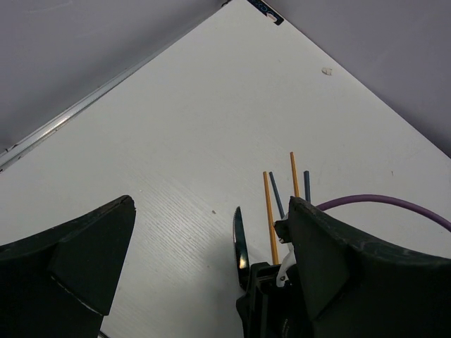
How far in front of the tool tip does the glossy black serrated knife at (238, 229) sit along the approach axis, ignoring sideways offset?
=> 119 millimetres more.
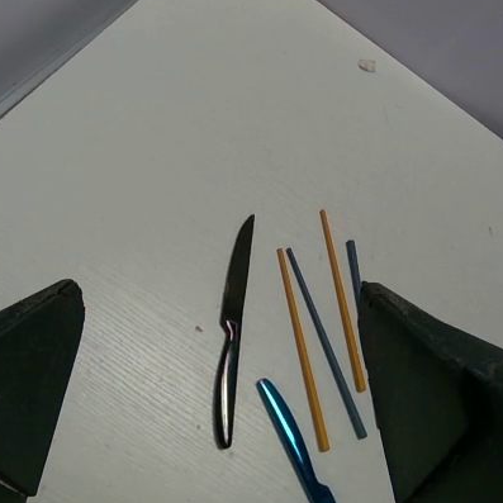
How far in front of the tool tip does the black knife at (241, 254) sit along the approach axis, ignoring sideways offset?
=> 206 millimetres more.
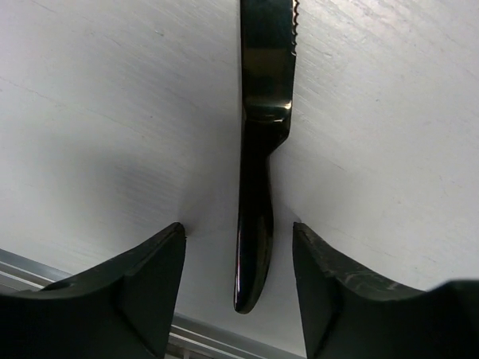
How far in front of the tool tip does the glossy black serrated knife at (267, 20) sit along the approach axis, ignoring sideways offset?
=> 29 millimetres more.
